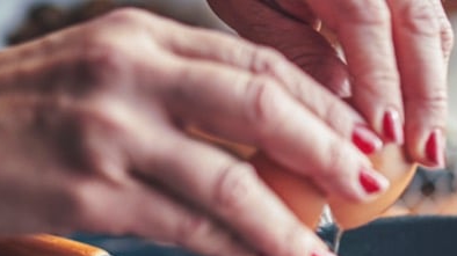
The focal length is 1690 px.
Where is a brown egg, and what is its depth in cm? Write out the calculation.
Location: (339, 206)
Opposite edges: (273, 190), (410, 182)
Apparent size = √((410 - 273)² + (190 - 182)²) = 137 px
Actual size ≈ 4.8 cm
Distance = focal length × actual size / apparent size = 1690 × 4.8 / 137 = 59.2 cm
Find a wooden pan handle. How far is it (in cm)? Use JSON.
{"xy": [22, 254], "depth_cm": 66.6}
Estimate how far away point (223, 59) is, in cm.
53.6
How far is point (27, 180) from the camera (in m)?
0.525
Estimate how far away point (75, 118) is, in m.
0.521
